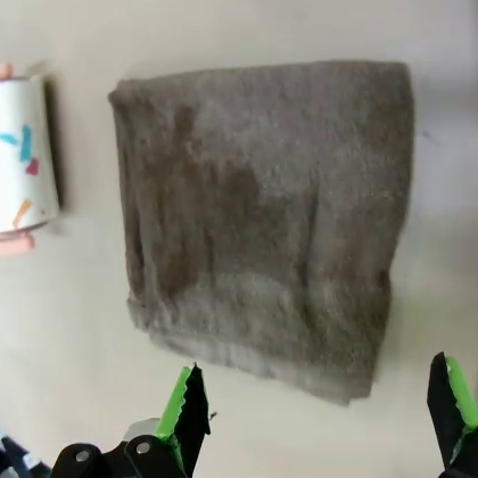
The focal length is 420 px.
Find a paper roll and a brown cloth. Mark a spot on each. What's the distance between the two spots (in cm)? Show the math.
Paper roll: at (21, 196), depth: about 25.1 cm
Brown cloth: at (266, 173), depth: about 19.4 cm
Offset across the image: about 15.7 cm
Depth offset = 25.1 - 19.4 = 5.7 cm
Straight-line distance = sqrt(offset across the image^2 + depth offset^2) = sqrt(15.7^2 + 5.7^2) = 16.7 cm
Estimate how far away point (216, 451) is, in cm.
27.6
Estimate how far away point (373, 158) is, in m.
0.165
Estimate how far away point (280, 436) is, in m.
0.241
